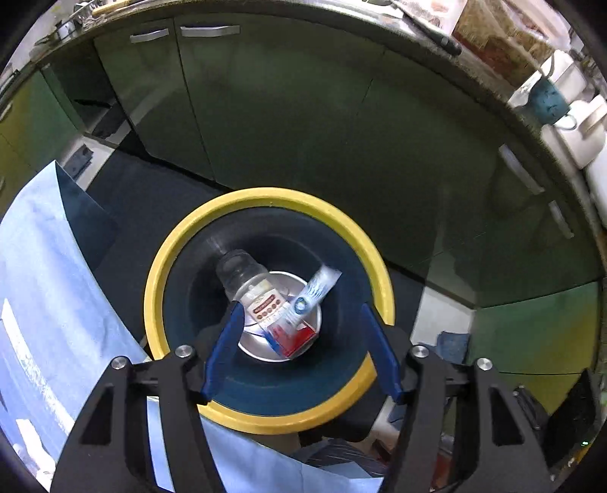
- Which sits in front relative to the camera, the point at [428, 167] or the point at [254, 141]? Reply in plain English.
- The point at [428, 167].
- camera to the point at [303, 333] longer than camera to the point at [158, 103]?
- No.
- Is the point at [367, 412] set back farther from the camera than the point at [228, 244]?
- Yes.
- Q: distance between the point at [428, 167] and the point at [303, 333]? Reply in plain English.
- About 0.384 m, straight-line.
- Give the 3D distance separating the point at [254, 141] and the point at [136, 358]. Reply in plain English.
- I get 0.537 m.
- Need depth of the point at [136, 358] from the camera. Reply in plain English.
- Depth: 0.145 m.
- What is the Euclidean distance between the point at [367, 412] and the point at [158, 103]? Reply in plain English.
- They're about 1.259 m apart.
